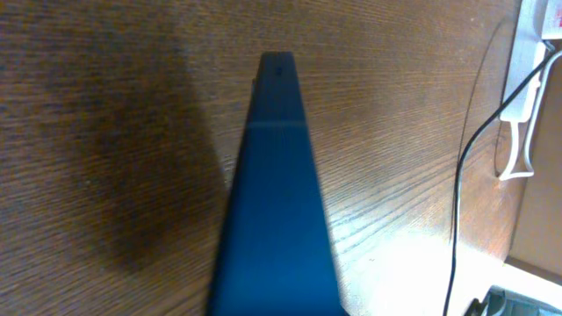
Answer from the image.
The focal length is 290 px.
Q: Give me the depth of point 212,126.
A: Around 10.3 centimeters
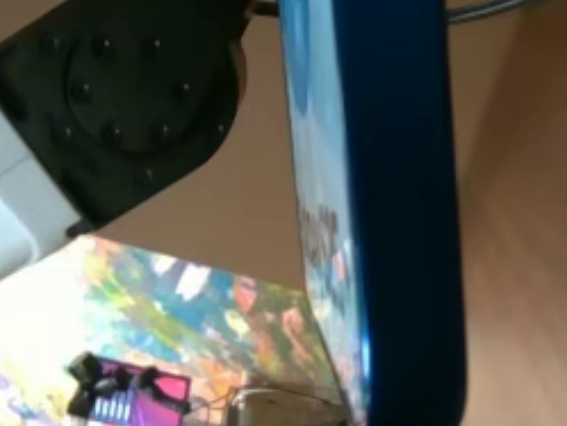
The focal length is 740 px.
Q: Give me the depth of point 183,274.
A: Around 269.6 centimeters
